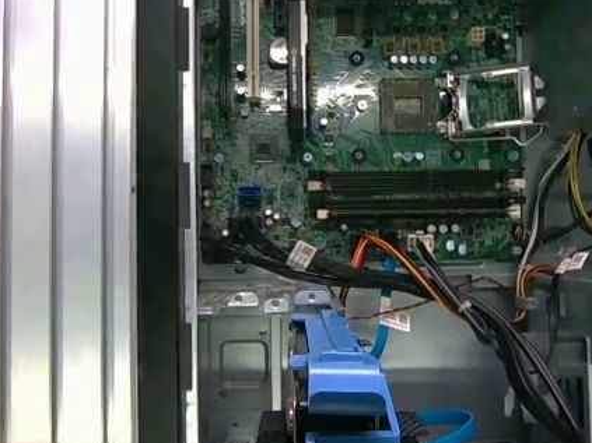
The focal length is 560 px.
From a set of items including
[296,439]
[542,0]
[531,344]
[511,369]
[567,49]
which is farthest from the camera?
[542,0]

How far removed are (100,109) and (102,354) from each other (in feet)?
0.629

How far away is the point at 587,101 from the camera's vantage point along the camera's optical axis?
1.127ft

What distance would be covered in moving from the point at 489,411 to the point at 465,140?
0.212 meters

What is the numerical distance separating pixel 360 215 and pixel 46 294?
249 millimetres

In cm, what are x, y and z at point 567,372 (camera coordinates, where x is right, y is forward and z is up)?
(17.7, 35.7, -9.8)

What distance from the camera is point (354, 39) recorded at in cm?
42.7

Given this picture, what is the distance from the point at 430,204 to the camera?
0.413m

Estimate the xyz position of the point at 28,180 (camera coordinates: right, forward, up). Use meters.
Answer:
(-0.210, 0.436, 0.032)

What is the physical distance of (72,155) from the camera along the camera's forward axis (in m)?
0.438

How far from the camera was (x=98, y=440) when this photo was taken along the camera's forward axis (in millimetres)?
425

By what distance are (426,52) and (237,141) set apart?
0.526 ft

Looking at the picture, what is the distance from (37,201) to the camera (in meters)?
0.435

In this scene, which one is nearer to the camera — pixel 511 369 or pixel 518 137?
pixel 511 369

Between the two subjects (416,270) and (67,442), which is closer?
(416,270)

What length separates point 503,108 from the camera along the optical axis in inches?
16.67

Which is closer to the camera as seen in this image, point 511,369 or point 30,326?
point 511,369

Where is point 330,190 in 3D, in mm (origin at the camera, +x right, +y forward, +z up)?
(26, 410, 23)

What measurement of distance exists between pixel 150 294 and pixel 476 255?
26.1 cm

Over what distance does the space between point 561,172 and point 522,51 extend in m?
0.100

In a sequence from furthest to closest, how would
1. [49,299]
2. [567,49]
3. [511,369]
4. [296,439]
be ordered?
[49,299]
[567,49]
[511,369]
[296,439]

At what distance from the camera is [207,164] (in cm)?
41.7

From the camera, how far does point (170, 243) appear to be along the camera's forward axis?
0.852 ft
